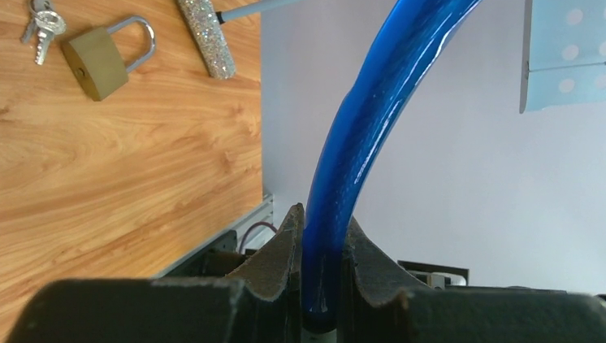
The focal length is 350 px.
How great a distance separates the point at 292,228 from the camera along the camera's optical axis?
0.384 ft

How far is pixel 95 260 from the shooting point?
0.367 m

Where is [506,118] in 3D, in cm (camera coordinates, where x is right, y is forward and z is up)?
(41.1, 68.0, 10.8)

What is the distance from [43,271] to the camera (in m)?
0.316

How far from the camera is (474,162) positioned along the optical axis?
28.10 inches

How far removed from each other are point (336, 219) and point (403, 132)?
689mm

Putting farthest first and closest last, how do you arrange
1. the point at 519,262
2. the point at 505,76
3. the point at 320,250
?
1. the point at 519,262
2. the point at 505,76
3. the point at 320,250

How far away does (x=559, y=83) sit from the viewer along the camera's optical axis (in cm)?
44.0

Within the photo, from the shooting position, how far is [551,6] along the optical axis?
409 millimetres

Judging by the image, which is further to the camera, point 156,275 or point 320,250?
point 156,275

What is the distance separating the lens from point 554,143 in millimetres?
664

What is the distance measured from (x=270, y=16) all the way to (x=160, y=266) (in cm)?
56.3

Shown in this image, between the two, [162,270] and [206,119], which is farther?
[206,119]

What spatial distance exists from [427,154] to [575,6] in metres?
0.375

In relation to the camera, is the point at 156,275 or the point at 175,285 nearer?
the point at 175,285

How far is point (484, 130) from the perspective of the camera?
696 millimetres

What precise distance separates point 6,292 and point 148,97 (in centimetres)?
23.5

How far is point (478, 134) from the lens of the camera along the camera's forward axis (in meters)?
0.701

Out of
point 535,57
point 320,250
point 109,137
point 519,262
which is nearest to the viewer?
point 320,250

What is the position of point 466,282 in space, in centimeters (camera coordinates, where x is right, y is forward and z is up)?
(25.8, 53.4, -17.5)

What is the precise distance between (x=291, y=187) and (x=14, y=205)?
58.7 cm

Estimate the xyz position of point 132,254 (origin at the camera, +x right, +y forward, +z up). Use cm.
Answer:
(-19.6, 41.7, -9.6)

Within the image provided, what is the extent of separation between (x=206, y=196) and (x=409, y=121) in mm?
439
